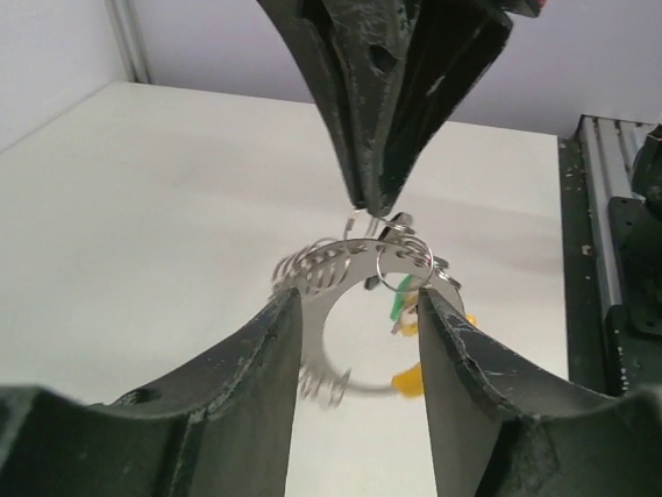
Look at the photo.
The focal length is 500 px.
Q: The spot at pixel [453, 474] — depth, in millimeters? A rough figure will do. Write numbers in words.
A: Ninety-one millimetres.
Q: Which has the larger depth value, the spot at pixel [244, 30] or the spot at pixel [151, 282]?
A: The spot at pixel [244, 30].
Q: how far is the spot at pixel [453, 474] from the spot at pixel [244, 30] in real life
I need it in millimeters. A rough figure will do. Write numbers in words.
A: Seven hundred ninety millimetres.
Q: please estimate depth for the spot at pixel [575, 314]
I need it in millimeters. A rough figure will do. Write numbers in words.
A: Four hundred thirty-five millimetres.
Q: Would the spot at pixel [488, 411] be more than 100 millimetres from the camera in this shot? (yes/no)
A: No.
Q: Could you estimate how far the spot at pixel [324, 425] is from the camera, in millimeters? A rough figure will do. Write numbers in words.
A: Three hundred sixty-one millimetres.
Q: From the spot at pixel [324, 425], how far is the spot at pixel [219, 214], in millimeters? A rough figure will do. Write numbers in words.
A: Two hundred seventy-nine millimetres.
